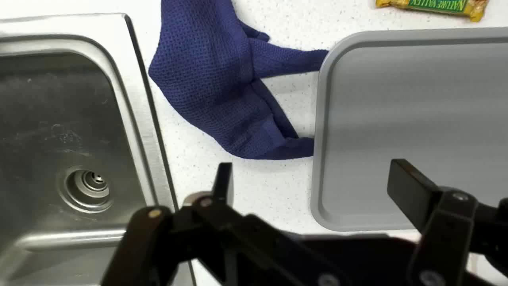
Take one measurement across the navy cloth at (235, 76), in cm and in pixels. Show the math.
Actual span: about 15.6 cm
Opposite edges: (225, 149), (243, 23)
Span in the image = sqrt((243 - 225)^2 + (149 - 23)^2) = 127 px
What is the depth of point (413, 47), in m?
0.363
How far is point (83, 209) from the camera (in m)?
0.627
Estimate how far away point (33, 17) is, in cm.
34.6
